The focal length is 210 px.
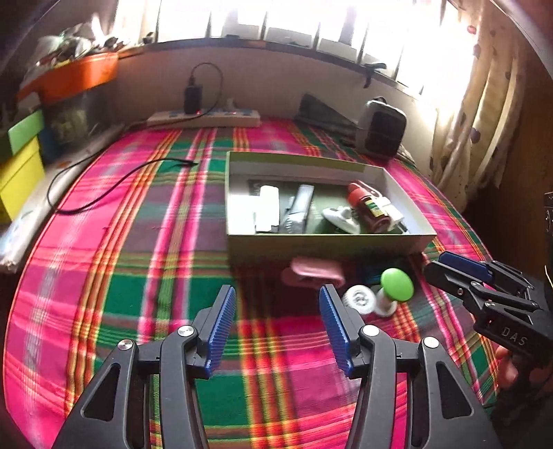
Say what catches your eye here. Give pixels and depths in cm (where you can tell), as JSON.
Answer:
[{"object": "black cable", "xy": [116, 185]}, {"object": "green-topped knob", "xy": [397, 285], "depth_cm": 15.1}, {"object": "pink case", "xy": [313, 271], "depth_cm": 15.7}, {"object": "red-capped bottle", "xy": [368, 210], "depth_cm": 22.4}, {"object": "green cardboard box", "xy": [311, 241], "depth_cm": 16.8}, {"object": "white bar", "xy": [268, 210], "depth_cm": 21.4}]

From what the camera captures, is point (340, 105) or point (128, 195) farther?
point (340, 105)

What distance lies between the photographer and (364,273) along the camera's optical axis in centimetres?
18.7

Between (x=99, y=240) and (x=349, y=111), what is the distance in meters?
0.649

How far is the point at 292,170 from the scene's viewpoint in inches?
11.03

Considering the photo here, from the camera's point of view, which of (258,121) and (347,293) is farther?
(258,121)

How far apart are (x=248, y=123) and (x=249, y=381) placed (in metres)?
0.461

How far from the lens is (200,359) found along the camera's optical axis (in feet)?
0.214

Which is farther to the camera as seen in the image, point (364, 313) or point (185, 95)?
point (185, 95)

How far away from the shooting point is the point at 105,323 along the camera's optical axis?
11.4 cm

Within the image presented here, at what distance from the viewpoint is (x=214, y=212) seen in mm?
217

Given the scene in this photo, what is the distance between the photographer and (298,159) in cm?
27.1

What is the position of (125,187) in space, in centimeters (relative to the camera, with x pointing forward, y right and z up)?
(22.4, -19.7, 6.3)

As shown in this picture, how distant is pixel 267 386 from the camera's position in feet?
0.372

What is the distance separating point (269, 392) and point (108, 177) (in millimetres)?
329

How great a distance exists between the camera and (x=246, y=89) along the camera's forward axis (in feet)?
1.481

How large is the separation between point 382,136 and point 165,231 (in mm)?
455

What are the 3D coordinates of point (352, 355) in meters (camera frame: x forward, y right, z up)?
(0.067, 0.029, -0.046)
